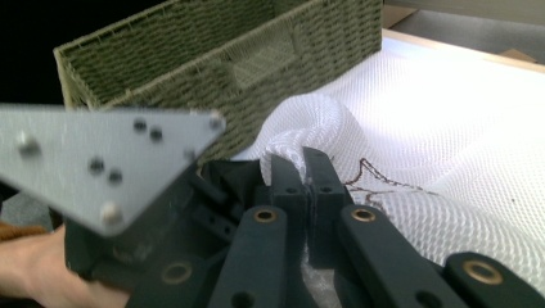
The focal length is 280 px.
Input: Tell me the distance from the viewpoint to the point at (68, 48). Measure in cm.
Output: 39.4
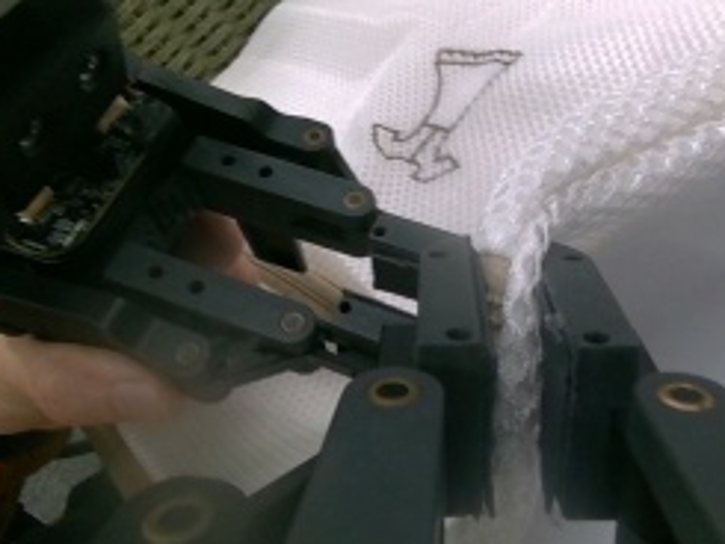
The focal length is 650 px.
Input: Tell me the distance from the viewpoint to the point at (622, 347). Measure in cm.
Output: 7.2
